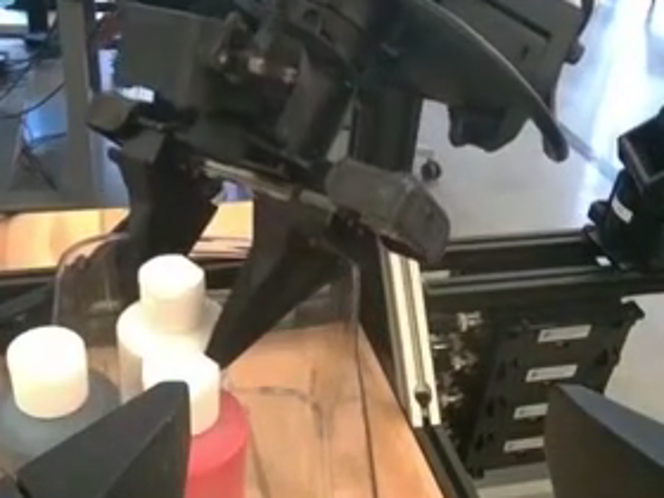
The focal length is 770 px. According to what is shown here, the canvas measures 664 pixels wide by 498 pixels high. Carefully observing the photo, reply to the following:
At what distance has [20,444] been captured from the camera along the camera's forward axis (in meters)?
0.269

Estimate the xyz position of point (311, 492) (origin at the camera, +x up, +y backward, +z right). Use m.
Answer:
(-0.140, -0.435, -0.012)

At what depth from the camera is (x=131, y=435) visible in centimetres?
8.4

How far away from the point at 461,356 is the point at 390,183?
36.9 centimetres

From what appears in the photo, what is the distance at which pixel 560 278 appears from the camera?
2.013ft

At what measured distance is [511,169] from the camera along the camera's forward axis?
282.3 cm

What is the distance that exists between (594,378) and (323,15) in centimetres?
45.5

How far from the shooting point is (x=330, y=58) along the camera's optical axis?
323 mm

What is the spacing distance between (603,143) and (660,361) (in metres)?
1.346

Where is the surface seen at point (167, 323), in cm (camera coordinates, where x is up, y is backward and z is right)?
(-2.8, -28.5, -6.2)

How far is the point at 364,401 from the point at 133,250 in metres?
0.212

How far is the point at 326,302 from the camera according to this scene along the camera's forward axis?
0.565 metres

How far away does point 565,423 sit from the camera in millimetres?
99

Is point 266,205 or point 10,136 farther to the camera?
point 10,136

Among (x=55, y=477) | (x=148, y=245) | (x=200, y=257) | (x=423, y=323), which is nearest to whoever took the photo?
(x=55, y=477)

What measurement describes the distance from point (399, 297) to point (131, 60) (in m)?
0.271

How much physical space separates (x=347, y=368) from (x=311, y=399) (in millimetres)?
40

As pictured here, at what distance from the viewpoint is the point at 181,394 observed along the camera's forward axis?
0.100 metres

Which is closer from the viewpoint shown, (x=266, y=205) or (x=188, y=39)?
(x=188, y=39)

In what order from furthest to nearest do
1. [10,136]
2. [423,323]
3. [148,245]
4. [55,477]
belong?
[10,136] > [423,323] > [148,245] > [55,477]

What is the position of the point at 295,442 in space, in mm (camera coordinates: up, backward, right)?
(-119, -467, -23)

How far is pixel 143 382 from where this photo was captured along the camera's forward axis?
28.1 cm

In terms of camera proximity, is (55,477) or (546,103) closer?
(55,477)
